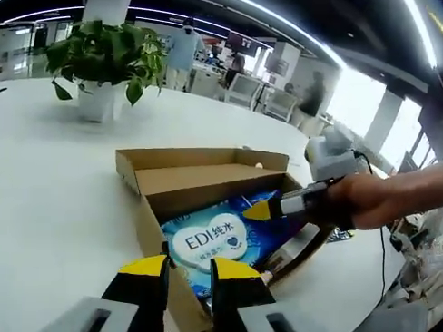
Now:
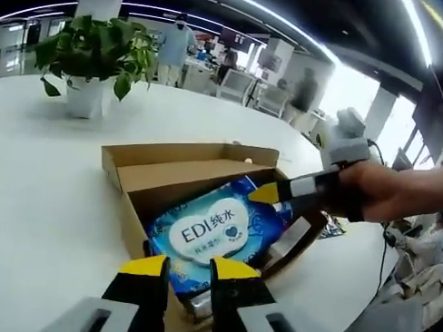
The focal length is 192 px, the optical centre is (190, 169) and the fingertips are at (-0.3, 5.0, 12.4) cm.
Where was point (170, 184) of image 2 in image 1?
[187, 188]
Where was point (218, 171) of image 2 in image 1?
[231, 176]
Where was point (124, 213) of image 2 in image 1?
[140, 217]
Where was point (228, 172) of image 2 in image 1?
[240, 177]
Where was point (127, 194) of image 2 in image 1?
[145, 197]
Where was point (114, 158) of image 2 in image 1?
[131, 161]
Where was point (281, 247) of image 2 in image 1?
[292, 249]
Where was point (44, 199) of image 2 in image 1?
[56, 202]
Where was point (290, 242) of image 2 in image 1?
[300, 245]
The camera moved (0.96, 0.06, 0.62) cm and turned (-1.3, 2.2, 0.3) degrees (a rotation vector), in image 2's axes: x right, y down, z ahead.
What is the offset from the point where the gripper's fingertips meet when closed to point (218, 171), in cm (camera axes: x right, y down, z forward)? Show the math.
In image 1: (231, 176)
Lens distortion: small
Corrected for the turn = (231, 176) rotated by (1.3, -2.2, -0.3) degrees = (223, 171)
Shift in x = 223 - 218 = 5 px, too small to triangulate
Depth ≈ 30.9 cm
Right of the camera = (x - centre x) · depth / focal length = (218 - 190) · 30.9 / 192 = 4.5 cm
Down from the camera = (y - centre y) · depth / focal length = (171 - 169) · 30.9 / 192 = 0.3 cm
From the fingertips = (right, down, depth) - fingertips = (4.5, 0.3, 30.9) - (-0.3, 5.0, 12.4) = (4.8, -4.7, 18.5) cm
Between the fingers? no
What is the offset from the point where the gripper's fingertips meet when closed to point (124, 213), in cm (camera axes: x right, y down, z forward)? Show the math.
In image 1: (140, 217)
Lens distortion: small
Corrected for the turn = (140, 217) rotated by (1.3, -2.2, -0.3) degrees = (133, 213)
Shift in x = 133 - 124 = 9 px, too small to triangulate
Depth ≈ 20.6 cm
Right of the camera ≈ -7.5 cm
Down from the camera ≈ 5.0 cm
From the fingertips = (right, down, depth) - fingertips = (-7.5, 5.0, 20.6) - (-0.3, 5.0, 12.4) = (-7.2, 0.0, 8.2) cm
Between the fingers? no
